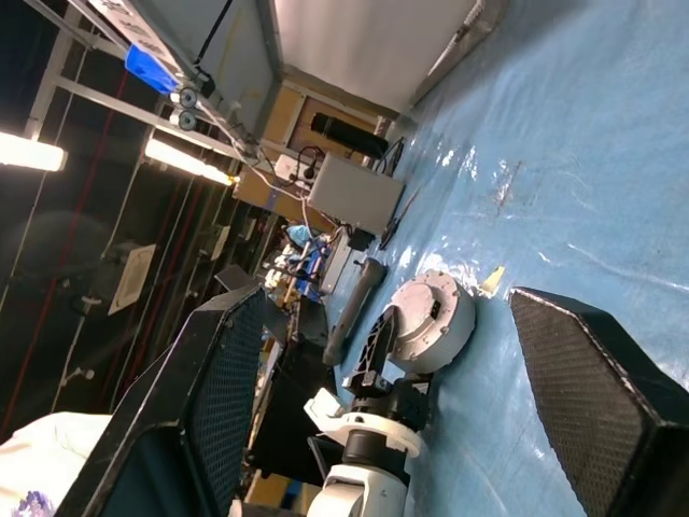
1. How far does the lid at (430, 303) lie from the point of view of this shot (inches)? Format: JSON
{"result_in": 13.2}
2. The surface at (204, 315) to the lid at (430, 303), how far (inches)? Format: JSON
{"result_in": 10.8}
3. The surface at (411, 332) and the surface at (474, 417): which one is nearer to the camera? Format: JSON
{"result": "surface at (474, 417)"}
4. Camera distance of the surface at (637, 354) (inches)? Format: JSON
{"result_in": 2.7}
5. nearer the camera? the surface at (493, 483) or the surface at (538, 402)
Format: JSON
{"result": "surface at (538, 402)"}
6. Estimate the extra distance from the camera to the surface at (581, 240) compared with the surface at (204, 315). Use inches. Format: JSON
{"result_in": 6.4}
